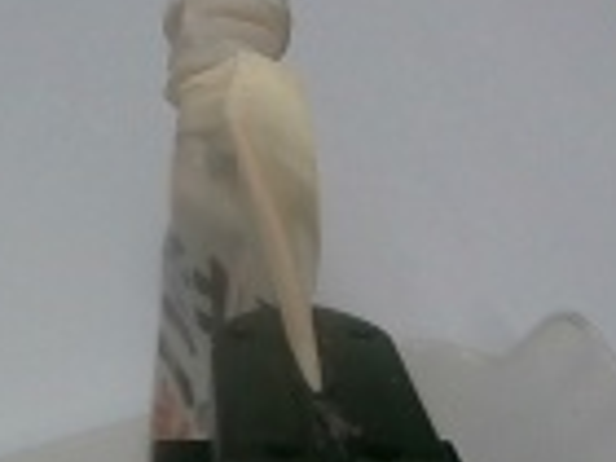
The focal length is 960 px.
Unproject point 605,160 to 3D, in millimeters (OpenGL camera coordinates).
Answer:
(124, 28, -427)

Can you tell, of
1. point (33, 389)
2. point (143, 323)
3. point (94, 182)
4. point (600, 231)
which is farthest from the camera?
point (600, 231)

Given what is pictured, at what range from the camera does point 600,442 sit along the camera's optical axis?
0.842 ft

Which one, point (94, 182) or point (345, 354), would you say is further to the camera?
point (94, 182)

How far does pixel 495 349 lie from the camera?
357 mm

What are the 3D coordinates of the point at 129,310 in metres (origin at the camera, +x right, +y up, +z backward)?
(-0.064, -0.028, -0.339)

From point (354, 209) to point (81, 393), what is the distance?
134mm

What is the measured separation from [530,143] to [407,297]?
10.4 cm

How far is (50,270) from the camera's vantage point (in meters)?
0.344

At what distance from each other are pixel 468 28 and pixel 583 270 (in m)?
0.138

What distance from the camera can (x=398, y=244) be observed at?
38.0 cm

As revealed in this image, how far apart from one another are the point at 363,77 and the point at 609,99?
0.365 feet

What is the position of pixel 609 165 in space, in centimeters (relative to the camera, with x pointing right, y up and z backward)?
(12.5, 2.6, -42.7)

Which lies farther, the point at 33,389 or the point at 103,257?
the point at 103,257

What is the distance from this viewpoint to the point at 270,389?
0.096 m

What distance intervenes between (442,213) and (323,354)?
11.37 inches

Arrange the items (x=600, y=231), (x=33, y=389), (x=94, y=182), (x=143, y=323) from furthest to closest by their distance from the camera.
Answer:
1. (x=600, y=231)
2. (x=94, y=182)
3. (x=143, y=323)
4. (x=33, y=389)

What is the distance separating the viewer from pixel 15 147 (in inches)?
14.87

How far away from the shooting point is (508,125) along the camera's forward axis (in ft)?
1.416

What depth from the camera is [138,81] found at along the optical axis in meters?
0.412

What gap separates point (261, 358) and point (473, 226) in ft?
0.961

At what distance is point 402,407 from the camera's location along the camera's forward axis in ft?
0.309

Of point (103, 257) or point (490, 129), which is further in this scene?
point (490, 129)
